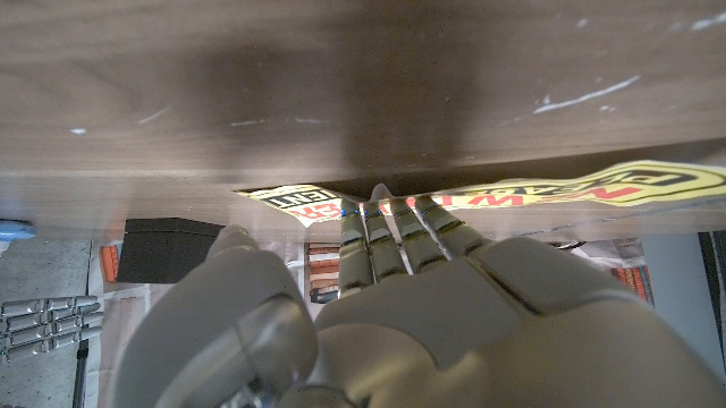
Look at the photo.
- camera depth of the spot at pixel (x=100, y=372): 29.7 inches
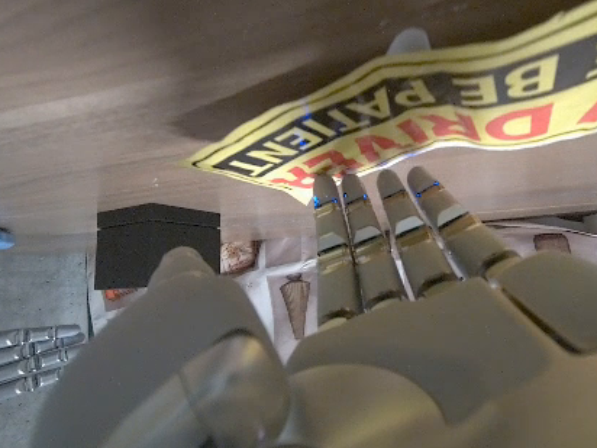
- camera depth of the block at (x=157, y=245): 13.4 inches
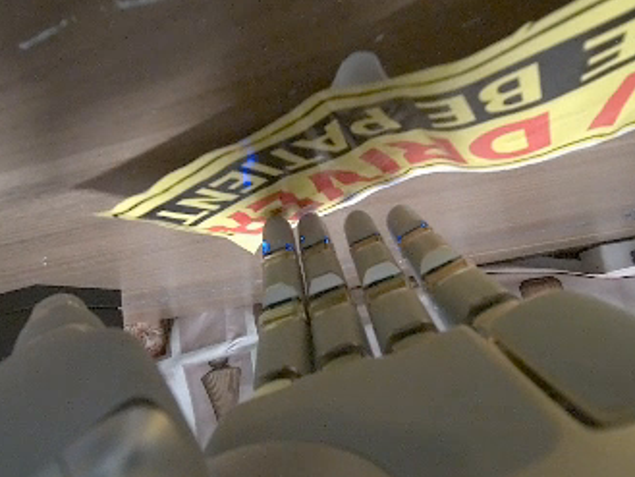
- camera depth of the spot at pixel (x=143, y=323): 30.4 inches
